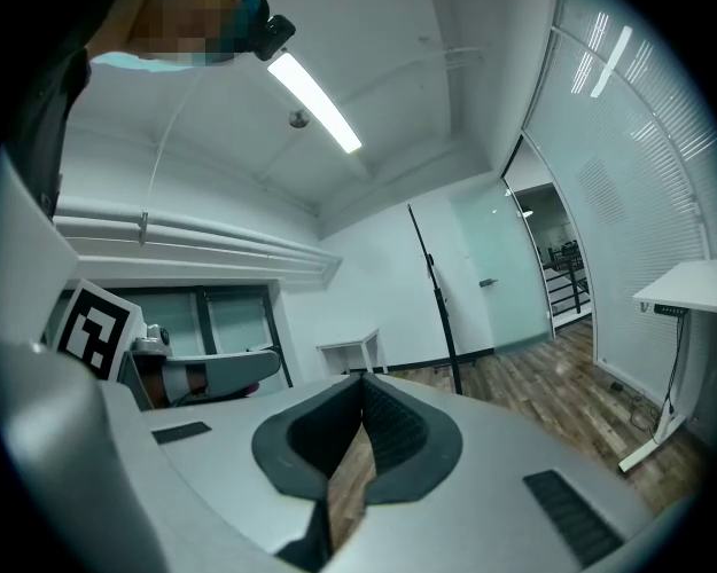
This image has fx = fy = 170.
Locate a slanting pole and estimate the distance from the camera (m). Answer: 445,320, 0.96 meters
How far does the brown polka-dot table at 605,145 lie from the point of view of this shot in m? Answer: I can't answer that: there isn't a brown polka-dot table in the photo.
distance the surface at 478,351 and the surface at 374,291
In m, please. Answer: A string stretched from the surface at 478,351 to the surface at 374,291 would measure 1.81 meters.
